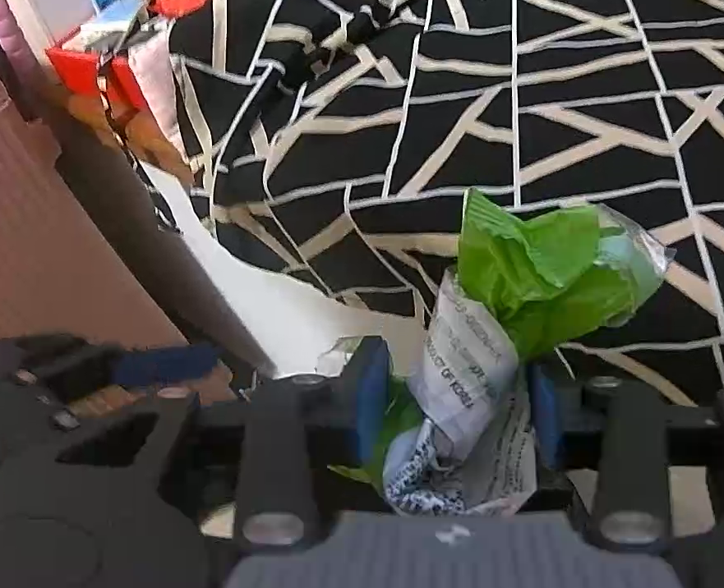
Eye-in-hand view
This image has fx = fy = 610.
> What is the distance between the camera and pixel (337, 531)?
About 62 millimeters
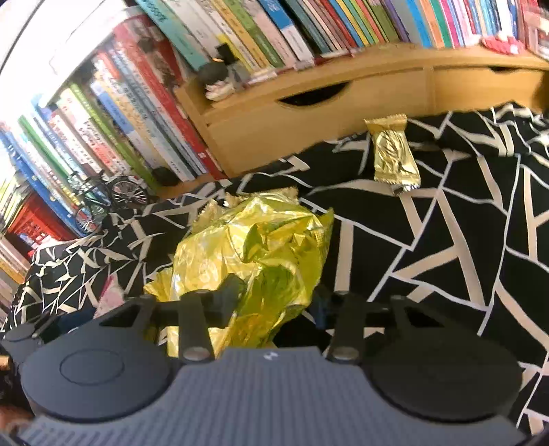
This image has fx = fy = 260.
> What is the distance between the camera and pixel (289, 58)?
About 251 millimeters
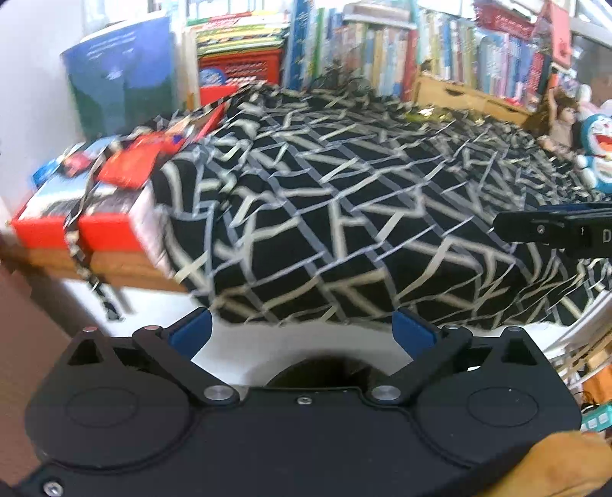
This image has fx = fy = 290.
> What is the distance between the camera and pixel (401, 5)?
About 552 millimeters
